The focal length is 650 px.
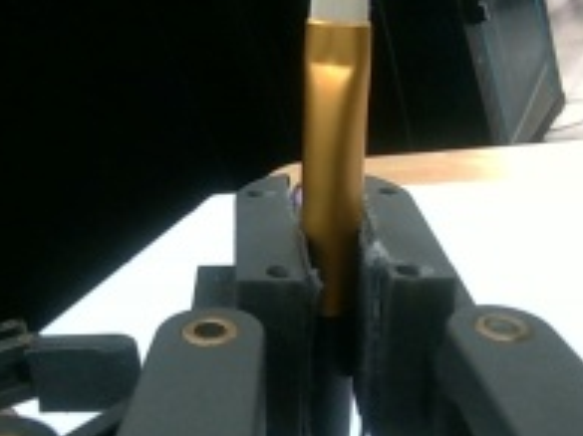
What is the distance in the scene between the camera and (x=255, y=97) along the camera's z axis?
153.3 cm

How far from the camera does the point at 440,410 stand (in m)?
0.079

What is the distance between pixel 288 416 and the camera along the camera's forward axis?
0.086 metres

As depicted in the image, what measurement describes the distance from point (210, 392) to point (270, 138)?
151.7 centimetres

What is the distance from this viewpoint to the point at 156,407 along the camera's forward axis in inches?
2.43

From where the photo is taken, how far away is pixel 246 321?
77 mm

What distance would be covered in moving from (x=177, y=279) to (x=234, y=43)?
42.10 inches

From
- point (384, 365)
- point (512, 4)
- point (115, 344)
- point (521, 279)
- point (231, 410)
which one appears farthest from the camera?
point (512, 4)

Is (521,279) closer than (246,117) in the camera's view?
Yes

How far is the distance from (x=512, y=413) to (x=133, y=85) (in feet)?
4.554

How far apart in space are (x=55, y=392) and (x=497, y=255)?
27.4 cm

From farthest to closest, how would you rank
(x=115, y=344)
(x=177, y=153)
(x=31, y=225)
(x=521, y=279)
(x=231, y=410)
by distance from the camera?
(x=177, y=153) > (x=31, y=225) > (x=521, y=279) > (x=115, y=344) > (x=231, y=410)

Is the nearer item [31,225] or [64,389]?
[64,389]

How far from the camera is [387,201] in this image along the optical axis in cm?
10.4

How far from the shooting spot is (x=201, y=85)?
150.6cm

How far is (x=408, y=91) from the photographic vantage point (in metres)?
1.476

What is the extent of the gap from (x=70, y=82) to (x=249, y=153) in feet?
1.552

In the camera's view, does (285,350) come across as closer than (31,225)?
Yes

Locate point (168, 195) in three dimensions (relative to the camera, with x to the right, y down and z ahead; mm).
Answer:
(-273, -49, 1441)

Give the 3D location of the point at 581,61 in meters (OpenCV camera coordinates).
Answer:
(1.111, -0.600, 2.555)

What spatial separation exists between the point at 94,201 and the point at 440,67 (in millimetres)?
812

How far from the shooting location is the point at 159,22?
1.419m

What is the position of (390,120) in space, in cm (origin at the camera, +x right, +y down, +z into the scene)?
(22.1, -21.8, 148.8)
